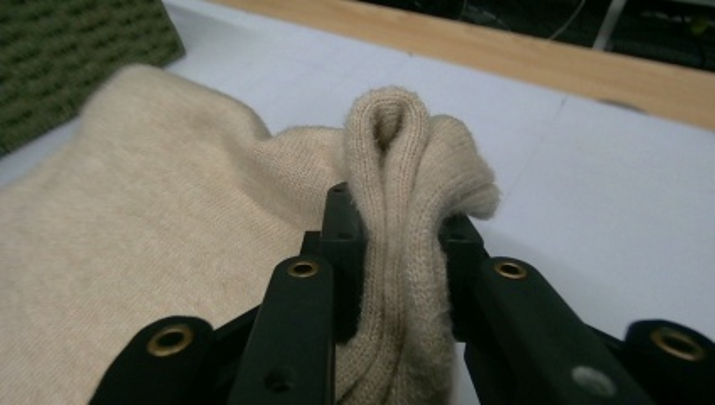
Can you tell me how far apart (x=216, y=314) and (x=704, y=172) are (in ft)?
0.814

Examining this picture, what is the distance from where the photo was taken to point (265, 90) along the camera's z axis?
28.8cm

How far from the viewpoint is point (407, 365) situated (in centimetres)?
8.1

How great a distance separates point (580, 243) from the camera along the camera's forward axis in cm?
17.3

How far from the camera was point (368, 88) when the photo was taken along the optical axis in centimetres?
27.2

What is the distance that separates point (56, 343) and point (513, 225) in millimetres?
209

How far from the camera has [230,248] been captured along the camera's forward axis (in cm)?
16.8

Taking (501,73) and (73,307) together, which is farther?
(501,73)

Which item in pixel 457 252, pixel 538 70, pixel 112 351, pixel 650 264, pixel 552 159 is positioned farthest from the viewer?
pixel 538 70

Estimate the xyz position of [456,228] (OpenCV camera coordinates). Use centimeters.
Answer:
(2.3, 0.6, 8.4)

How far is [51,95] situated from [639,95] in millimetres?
434

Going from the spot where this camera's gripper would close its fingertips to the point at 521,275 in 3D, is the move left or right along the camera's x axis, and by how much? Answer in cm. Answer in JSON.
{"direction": "right", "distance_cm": 2.3}

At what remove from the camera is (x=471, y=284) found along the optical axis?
0.079 metres

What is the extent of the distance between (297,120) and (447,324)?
20.7 centimetres

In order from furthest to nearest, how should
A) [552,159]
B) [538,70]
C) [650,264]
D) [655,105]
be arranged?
[538,70] → [655,105] → [552,159] → [650,264]

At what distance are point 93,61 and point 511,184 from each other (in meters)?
0.321

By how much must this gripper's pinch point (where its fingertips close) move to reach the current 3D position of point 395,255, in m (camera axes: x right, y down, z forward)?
(0.000, 0.006, -0.028)

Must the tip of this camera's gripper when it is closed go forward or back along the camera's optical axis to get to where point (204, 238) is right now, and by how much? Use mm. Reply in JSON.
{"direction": "forward", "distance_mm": 59}

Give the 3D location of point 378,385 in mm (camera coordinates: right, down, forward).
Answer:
(5, 40, 80)

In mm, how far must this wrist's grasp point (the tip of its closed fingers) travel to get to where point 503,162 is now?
127

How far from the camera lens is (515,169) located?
20.6cm

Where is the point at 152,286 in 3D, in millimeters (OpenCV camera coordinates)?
(-92, 38, 164)

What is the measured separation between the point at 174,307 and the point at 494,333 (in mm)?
138

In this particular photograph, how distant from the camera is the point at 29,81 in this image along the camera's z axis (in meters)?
0.263

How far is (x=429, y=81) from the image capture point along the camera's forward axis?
268 mm

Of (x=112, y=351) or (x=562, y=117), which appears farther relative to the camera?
(x=562, y=117)

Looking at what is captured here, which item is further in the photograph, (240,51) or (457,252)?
(240,51)
